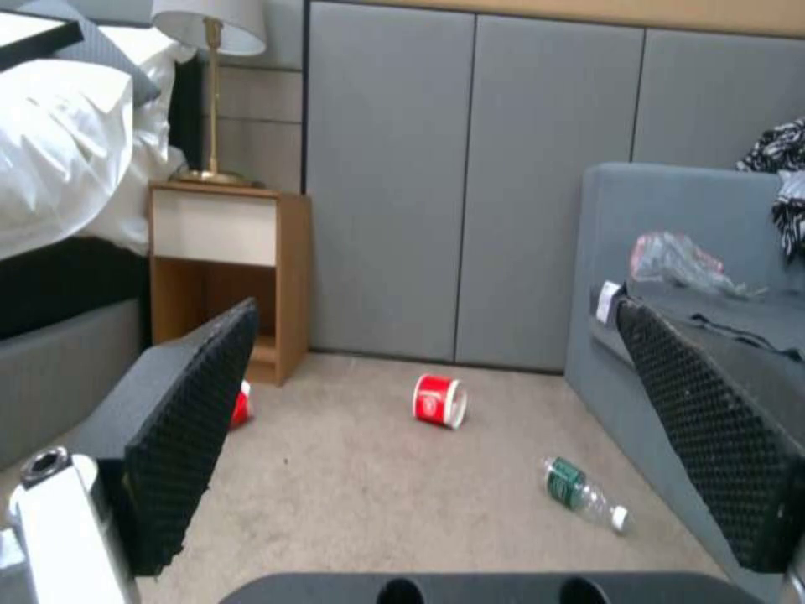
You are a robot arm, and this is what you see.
Query: Estimate the actual length of the red cup at (440, 397). In cm, please. Round it. Number only.
Result: 15
